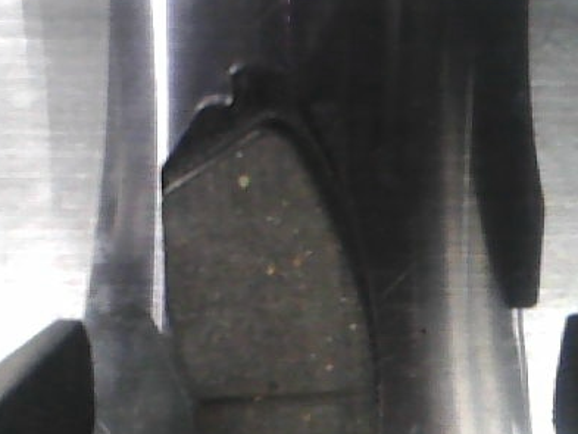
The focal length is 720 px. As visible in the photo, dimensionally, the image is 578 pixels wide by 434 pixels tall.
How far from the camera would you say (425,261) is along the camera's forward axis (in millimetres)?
142

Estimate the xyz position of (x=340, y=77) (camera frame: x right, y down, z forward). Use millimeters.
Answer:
(9, -25, 129)

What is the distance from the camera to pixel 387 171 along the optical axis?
0.135 metres

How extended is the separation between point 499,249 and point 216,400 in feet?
0.200

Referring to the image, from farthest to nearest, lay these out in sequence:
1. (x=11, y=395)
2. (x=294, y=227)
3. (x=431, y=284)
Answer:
(x=431, y=284) → (x=294, y=227) → (x=11, y=395)

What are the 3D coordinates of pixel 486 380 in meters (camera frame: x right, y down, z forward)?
(0.041, 0.034, 0.150)

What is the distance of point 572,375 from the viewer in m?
0.103

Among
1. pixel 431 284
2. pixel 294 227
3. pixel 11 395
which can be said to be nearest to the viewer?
pixel 11 395

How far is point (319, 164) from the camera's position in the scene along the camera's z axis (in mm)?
125

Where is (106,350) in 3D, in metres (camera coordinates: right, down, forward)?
(-0.026, 0.019, 0.105)

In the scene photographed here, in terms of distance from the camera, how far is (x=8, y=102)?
135 mm

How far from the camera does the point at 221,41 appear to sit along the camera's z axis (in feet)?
0.420

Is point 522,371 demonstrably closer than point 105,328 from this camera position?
No

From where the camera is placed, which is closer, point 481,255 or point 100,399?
point 100,399

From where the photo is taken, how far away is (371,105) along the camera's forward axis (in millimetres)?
131

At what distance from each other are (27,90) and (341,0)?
0.194 ft

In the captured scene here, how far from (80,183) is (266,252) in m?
0.040

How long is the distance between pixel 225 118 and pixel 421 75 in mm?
36

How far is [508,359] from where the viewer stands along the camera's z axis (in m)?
0.148

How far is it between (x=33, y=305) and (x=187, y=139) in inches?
1.96

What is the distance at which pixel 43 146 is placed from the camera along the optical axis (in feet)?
0.453

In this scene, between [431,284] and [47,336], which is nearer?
[47,336]

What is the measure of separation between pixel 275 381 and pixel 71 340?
0.041m
